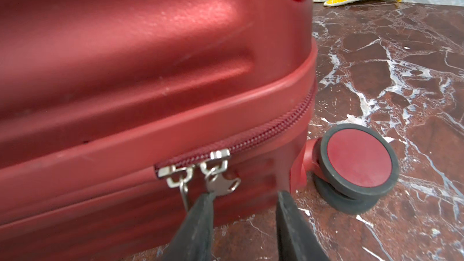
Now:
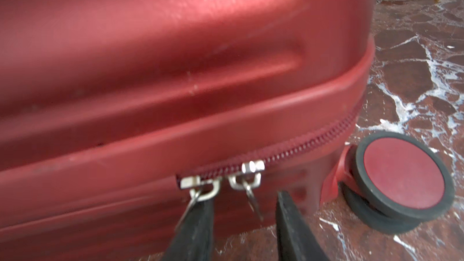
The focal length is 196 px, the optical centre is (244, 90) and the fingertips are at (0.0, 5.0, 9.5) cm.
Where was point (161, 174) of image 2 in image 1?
[141, 165]
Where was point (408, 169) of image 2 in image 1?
[363, 154]
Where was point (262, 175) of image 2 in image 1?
[230, 162]
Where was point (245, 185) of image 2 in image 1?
[213, 170]
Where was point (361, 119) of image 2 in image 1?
[330, 115]
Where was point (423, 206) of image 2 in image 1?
[374, 184]
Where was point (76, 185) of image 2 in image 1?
[60, 181]
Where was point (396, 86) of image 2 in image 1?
[361, 84]
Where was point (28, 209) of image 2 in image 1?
[12, 209]
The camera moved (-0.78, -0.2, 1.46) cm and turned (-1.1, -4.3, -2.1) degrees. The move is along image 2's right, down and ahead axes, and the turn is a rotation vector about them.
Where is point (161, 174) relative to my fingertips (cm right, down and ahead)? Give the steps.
Same point in image 1: (141, 165)
Lens distortion: small
Corrected for the turn = (141, 165) rotated by (1.1, 4.3, 2.1) degrees = (157, 155)
Shift in y = 155 - 174 = -19 px
Pixels from centre = 155 - 90 = 65 px
Depth = (focal length * move down - pixels from centre * move ahead) / shift = (196 * (-0.2) - 65 * 1.46) / (-19) = (-39.2 - 94.9) / (-19) = -134.1 / (-19) = 7.1 cm
Right of the camera ≈ -3.0 cm
Down from the camera ≈ 2.8 cm
Offset = (right, down, depth) - fingertips = (-3.0, 2.8, 7.1) - (0.0, 5.0, 9.5) = (-3.0, -2.2, -2.4) cm
Between the fingers? no
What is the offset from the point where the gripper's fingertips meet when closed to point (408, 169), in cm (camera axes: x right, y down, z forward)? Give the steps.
Same point in image 1: (363, 154)
Lens distortion: small
Corrected for the turn = (363, 154) rotated by (1.1, 4.3, 2.1) degrees = (381, 158)
Shift in x = 381 - 408 = -27 px
Pixels from centre = 381 - 244 = 137 px
Depth = (focal length * move right - pixels from centre * move ahead) / shift = (196 * (-0.78) - 137 * 1.46) / (-27) = (-152.88 - 200.02) / (-27) = -352.9 / (-27) = 13.1 cm
Right of the camera ≈ 11.0 cm
Down from the camera ≈ 4.9 cm
Offset = (right, down, depth) - fingertips = (11.0, 4.9, 13.1) - (0.0, 5.0, 9.5) = (11.0, -0.1, 3.6) cm
Between the fingers? no
